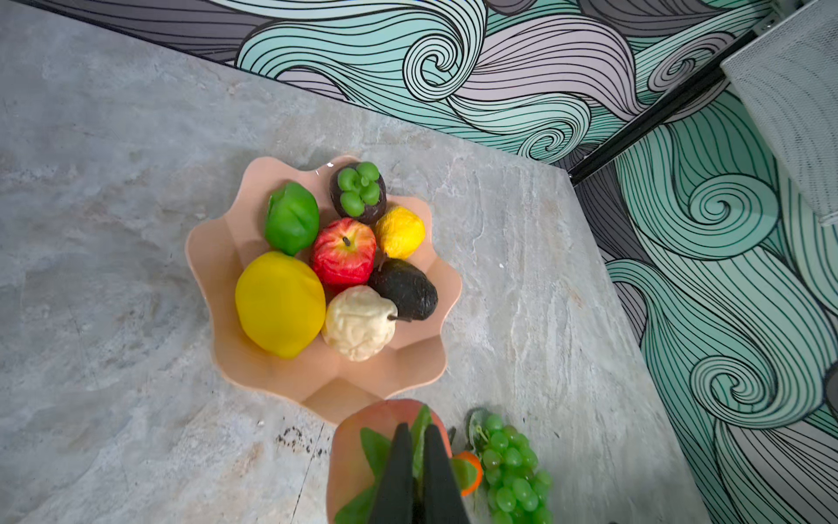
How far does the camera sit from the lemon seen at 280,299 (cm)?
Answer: About 22.8 centimetres from the camera.
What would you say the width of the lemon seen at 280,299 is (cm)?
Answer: Approximately 7.5 centimetres.
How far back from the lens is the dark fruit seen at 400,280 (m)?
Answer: The dark fruit seen at 400,280 sits about 0.293 metres away.
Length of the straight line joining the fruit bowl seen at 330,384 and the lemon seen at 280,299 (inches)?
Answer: It's about 3.4 inches.
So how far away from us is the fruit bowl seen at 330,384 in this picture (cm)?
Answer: Depth: 26.2 centimetres.
